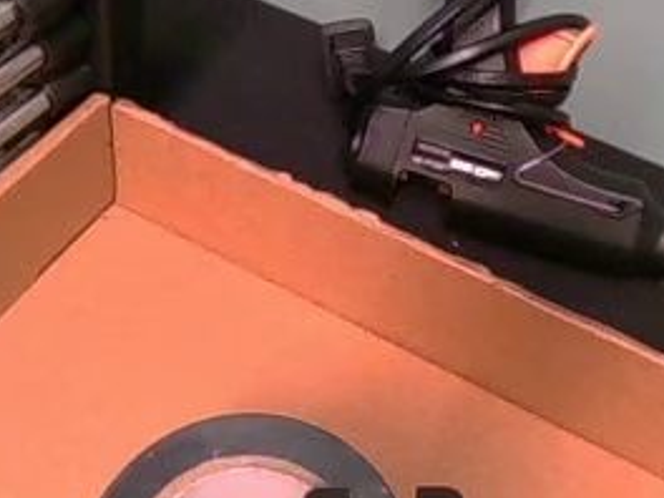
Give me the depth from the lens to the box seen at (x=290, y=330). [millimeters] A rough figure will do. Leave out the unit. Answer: 273
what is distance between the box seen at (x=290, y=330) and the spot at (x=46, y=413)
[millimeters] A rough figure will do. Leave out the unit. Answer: 67
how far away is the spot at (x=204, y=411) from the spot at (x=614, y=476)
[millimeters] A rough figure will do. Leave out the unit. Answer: 106
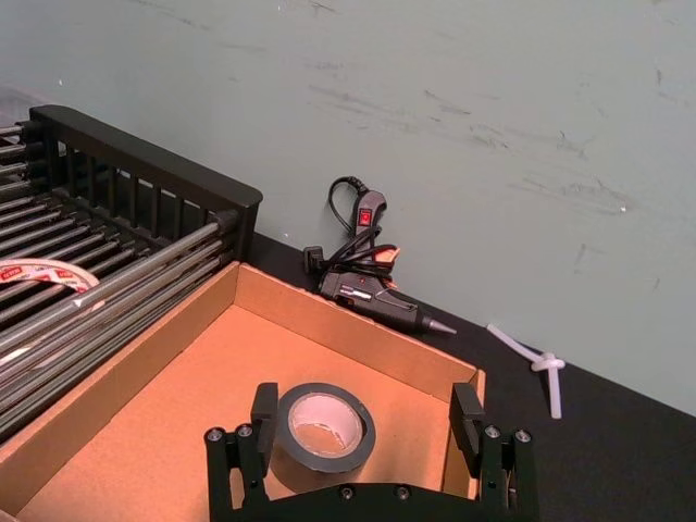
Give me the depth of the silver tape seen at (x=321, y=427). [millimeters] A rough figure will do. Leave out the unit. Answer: 272
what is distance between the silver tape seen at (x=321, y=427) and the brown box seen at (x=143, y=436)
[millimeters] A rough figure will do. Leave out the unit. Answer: 103
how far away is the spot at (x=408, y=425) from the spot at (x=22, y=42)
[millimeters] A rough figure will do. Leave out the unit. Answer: 541
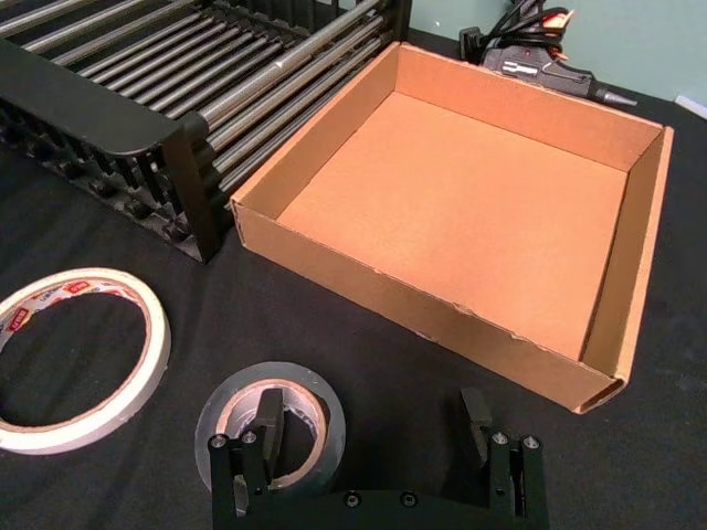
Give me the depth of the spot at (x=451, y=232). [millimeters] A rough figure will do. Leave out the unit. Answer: 267
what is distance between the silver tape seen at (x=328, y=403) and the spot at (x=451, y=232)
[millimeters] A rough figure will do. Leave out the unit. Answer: 132
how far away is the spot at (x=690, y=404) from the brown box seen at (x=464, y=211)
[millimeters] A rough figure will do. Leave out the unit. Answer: 155
